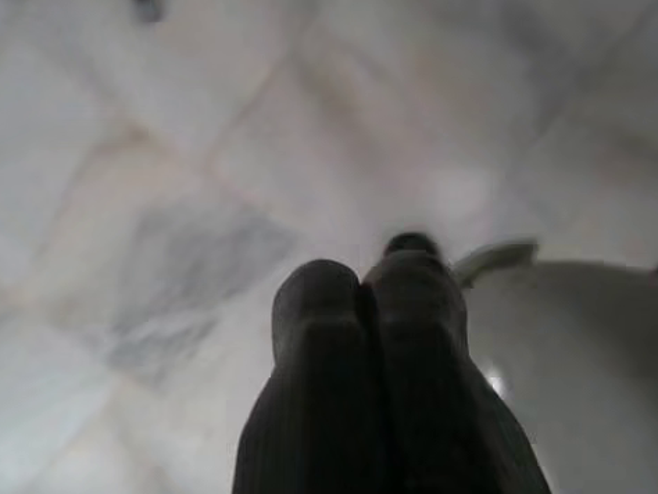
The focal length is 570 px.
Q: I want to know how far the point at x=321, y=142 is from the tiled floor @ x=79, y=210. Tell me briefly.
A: Just about 28 cm.
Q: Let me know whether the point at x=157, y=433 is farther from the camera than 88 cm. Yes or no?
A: No.
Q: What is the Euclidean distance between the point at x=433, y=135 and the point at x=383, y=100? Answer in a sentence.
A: They're about 6 cm apart.
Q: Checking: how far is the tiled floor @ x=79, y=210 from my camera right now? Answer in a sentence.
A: Its depth is about 63 cm.
